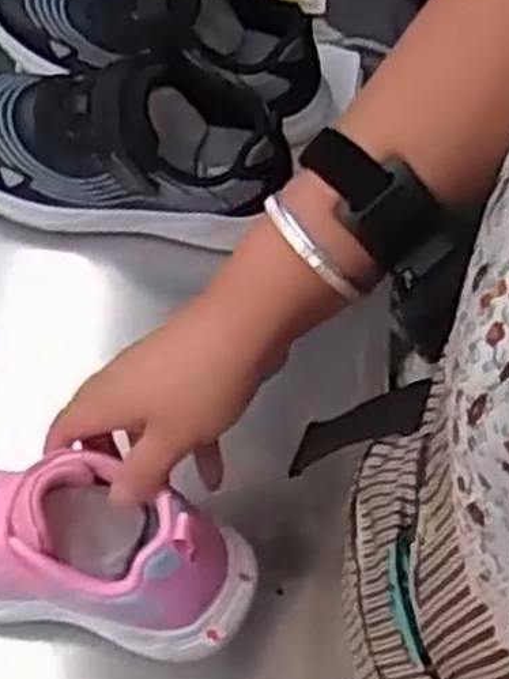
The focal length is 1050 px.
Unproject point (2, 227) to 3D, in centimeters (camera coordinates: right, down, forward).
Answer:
(-15.7, -7.0, 65.9)

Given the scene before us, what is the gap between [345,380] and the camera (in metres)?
0.672

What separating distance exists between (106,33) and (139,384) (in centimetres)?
28.7

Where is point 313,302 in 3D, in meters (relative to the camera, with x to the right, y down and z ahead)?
(0.025, -0.016, 0.447)

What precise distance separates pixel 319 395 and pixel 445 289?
0.235 meters

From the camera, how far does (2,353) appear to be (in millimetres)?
639

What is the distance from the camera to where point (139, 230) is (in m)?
0.657

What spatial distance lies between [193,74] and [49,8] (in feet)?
0.358

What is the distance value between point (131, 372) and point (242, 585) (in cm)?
11.5

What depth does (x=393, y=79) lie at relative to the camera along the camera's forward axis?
43.2 centimetres

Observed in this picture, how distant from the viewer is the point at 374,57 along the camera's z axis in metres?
0.743

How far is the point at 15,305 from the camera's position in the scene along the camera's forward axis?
0.649 meters

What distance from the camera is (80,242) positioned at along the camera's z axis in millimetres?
667

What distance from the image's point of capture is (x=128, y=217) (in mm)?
648

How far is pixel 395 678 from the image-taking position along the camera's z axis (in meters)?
0.404

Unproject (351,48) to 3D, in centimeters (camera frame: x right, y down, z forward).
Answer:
(6.8, -20.4, 73.1)

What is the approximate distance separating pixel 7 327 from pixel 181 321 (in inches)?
8.71
